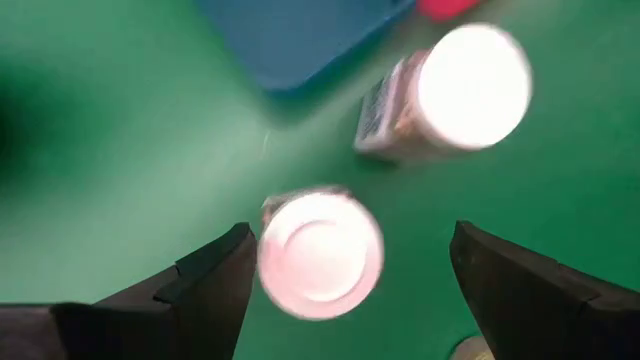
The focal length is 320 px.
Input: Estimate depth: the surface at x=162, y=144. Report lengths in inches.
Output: 8 in
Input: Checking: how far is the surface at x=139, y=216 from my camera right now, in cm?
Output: 21 cm
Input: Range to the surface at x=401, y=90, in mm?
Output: 145 mm
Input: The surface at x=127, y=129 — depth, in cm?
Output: 21 cm
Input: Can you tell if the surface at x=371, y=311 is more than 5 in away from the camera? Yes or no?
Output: yes
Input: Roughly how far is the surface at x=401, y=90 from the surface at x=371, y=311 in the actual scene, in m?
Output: 0.16 m
